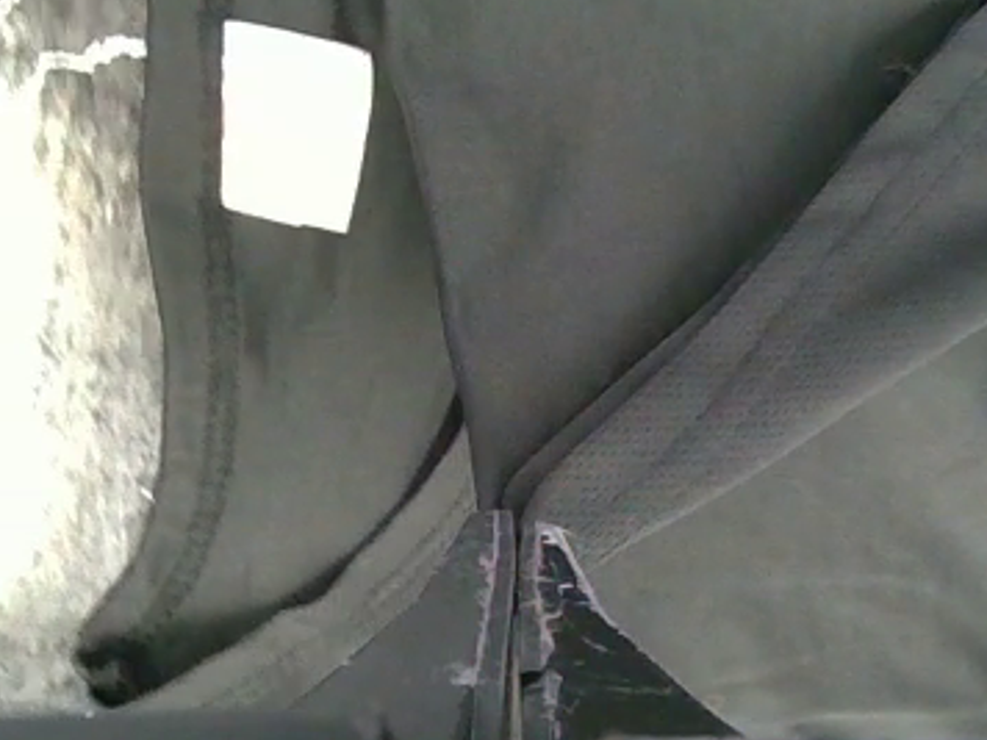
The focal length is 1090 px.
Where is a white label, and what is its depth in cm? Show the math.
Pixel: (300, 123)
Opposite edges: (273, 220), (302, 34)
Span in the image = √((302 - 273)² + (220 - 34)²) = 188 px
Physical span ≈ 3.3 cm
Distance from the camera = focal length · physical span / span in the image = 1090 · 3.3 / 188 = 19.1 cm
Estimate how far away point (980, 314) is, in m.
0.214
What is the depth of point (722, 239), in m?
0.208
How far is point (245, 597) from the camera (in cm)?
22.0
